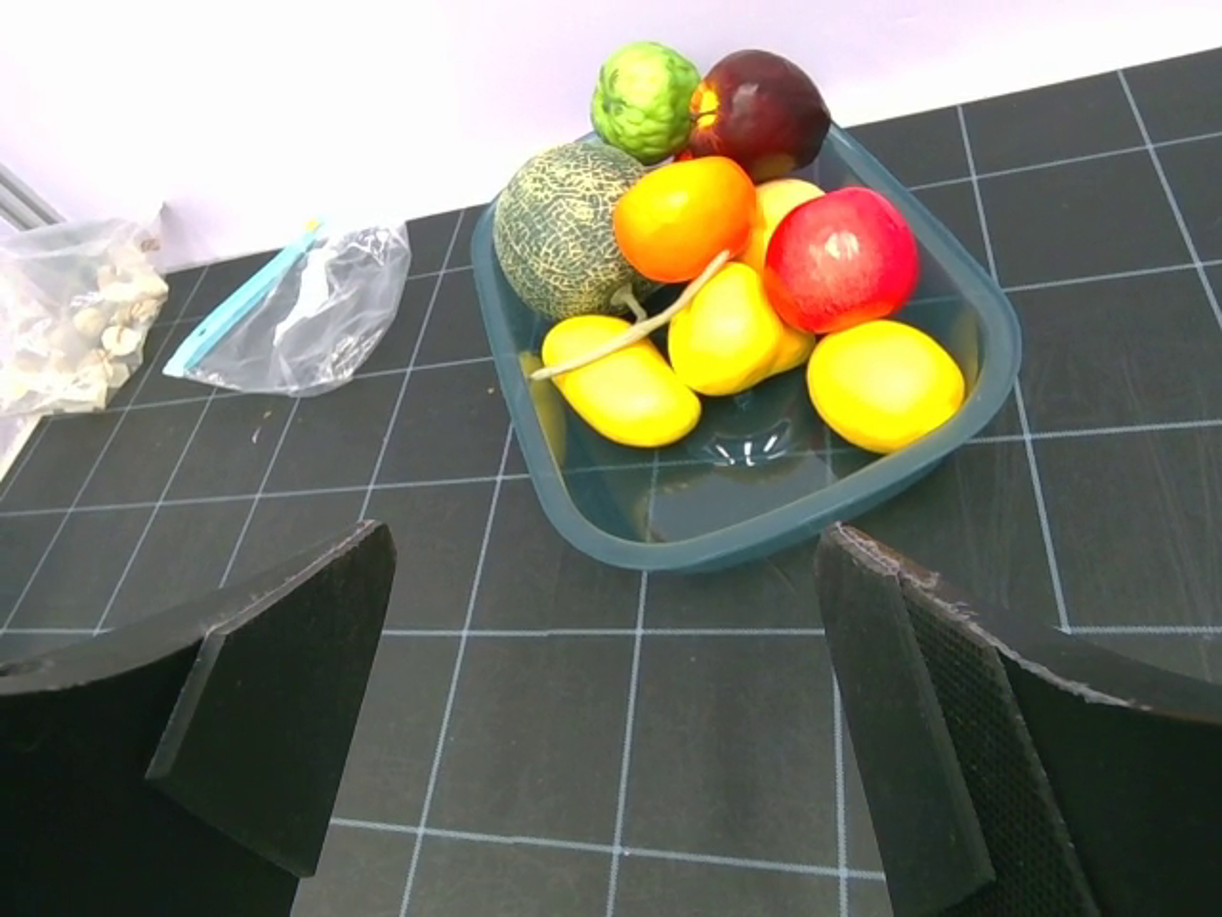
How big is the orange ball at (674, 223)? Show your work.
Physical span: about 8.0 cm
Edges: (623, 251), (751, 182)
Apparent span = sqrt((751 - 623)^2 + (251 - 182)^2) = 145 px
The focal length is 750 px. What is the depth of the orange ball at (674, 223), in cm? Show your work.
Depth = focal length * physical span / apparent span = 750 * 8.0 / 145 = 41.4 cm
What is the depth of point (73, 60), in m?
0.637
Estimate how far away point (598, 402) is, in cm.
44.7
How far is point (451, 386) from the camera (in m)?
0.565
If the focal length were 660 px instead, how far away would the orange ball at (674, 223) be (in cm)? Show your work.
Depth = focal length * physical span / apparent span = 660 * 8.0 / 145 = 36.4 cm
